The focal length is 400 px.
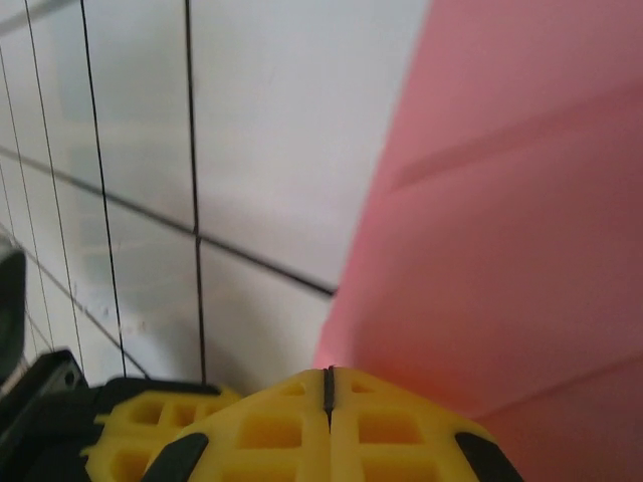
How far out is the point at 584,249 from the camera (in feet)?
0.223

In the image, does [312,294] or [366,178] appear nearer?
[366,178]

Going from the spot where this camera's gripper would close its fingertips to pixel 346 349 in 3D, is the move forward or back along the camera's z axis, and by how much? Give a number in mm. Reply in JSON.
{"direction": "forward", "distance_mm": 20}

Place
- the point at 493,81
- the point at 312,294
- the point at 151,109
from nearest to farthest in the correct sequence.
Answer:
the point at 493,81 < the point at 312,294 < the point at 151,109

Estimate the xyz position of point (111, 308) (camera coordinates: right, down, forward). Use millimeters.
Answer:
(-135, 41, 253)

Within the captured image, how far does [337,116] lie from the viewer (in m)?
0.099

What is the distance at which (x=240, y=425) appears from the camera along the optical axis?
2.65 inches

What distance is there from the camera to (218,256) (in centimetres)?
15.0

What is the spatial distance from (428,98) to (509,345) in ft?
0.175

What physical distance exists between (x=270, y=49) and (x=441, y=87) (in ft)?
0.178

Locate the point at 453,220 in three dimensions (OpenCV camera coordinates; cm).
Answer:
(2.8, -0.5, 8.3)

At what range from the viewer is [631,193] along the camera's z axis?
0.062 metres

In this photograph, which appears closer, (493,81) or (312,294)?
(493,81)

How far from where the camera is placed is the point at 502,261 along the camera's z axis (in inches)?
3.06

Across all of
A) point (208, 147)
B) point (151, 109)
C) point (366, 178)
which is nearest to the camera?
point (366, 178)

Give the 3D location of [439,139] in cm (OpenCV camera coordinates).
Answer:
(2.4, -2.2, 8.2)

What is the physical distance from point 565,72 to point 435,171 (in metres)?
0.028

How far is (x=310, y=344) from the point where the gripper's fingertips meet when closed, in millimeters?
30

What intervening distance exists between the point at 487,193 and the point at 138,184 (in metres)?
0.164

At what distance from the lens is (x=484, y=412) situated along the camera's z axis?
0.087 meters

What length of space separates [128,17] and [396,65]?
0.449 feet

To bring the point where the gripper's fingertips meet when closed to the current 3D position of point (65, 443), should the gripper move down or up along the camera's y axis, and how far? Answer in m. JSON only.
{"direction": "down", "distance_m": 0.026}

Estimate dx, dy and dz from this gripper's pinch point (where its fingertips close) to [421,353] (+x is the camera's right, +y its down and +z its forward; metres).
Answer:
(0.022, -0.008, 0.002)

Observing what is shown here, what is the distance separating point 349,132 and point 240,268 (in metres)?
0.067

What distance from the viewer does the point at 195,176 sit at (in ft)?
0.494

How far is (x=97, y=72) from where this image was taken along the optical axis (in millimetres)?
196

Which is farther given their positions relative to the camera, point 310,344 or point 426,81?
point 310,344
